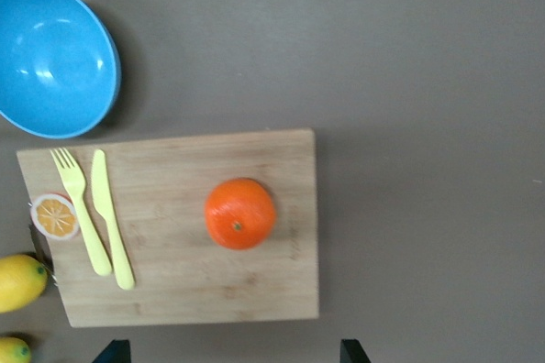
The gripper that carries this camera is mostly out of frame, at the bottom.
<question>Tell me the along-axis distance from the gripper's tips to the orange at (240, 213).</question>
<answer>7.6 in from the fingertips.</answer>
<question>Self-check: in my camera frame, up or down to aim at the orange at (240, 213)?</question>
<answer>That's a move up.</answer>
